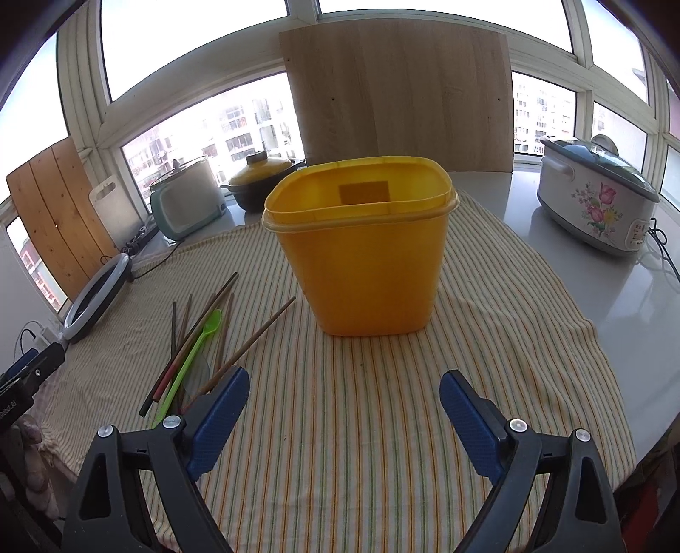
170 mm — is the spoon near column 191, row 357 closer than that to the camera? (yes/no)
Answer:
No
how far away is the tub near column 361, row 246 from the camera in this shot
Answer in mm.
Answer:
169 mm
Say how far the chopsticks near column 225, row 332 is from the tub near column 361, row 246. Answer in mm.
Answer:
211 mm
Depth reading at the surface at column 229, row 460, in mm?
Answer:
180 mm
